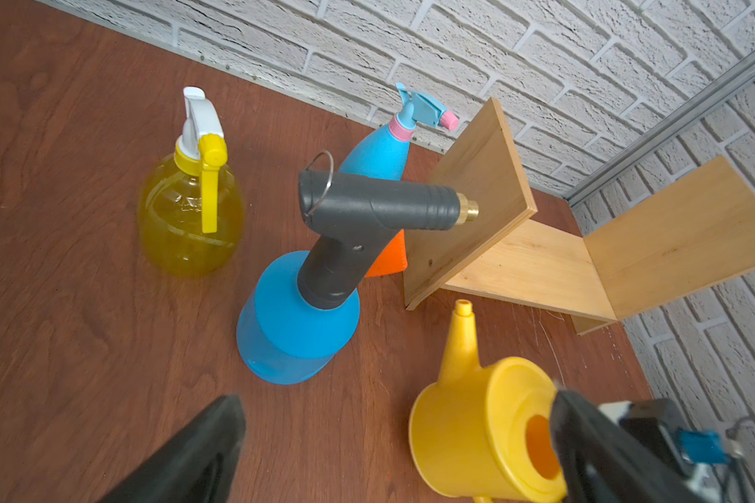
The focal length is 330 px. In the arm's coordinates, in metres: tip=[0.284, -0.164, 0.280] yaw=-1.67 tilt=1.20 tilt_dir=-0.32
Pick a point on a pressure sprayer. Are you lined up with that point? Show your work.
Pressure sprayer: pixel (293, 321)
Spot straight below the gripper: (245, 468)
Gap right in the picture: about -0.004 m
Gap up in the picture: about 0.081 m
Picture right, in the arm's axes = (cos(yaw), sin(yaw)) = (cos(-1.67), sin(-1.67)) = (-0.099, -0.995)
Picture up, in the arm's axes = (-sin(yaw), cos(yaw)) = (0.995, -0.099)
Move = gap right * picture right + gap up * picture up = -0.004 * (-0.099, -0.995) + 0.081 * (0.995, -0.099) = (0.081, -0.004) m
Target = tip + move = (0.284, -0.164) + (0.081, -0.004) = (0.365, -0.168) m
Length of the move = sqrt(0.081^2 + (-0.004)^2) = 0.081 m
Lined up (within 0.02 m)? 0.081 >= 0.02, so no
